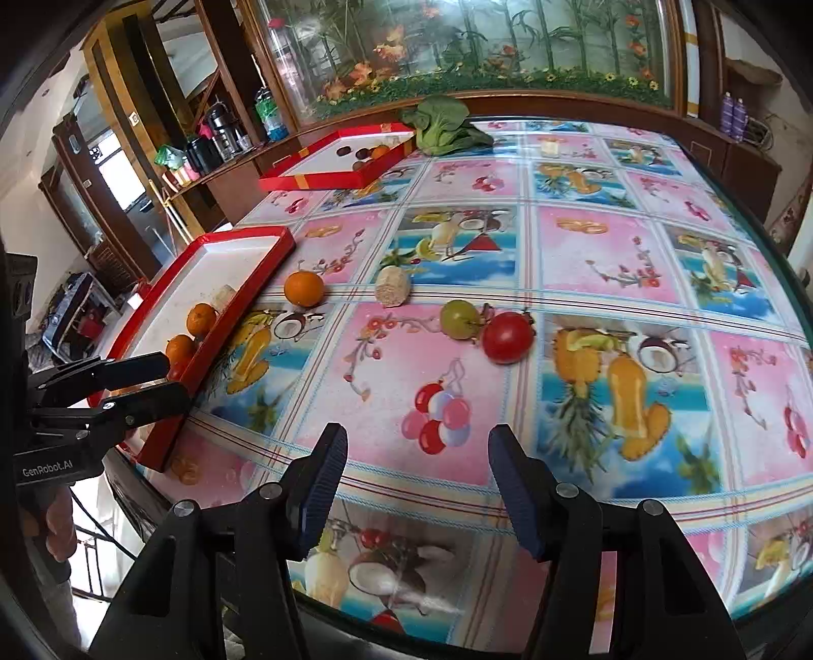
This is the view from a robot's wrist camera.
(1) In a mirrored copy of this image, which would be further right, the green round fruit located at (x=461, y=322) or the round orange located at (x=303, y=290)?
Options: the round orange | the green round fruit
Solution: the round orange
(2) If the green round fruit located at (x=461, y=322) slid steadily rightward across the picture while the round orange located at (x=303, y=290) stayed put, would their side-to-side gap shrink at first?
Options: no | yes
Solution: no
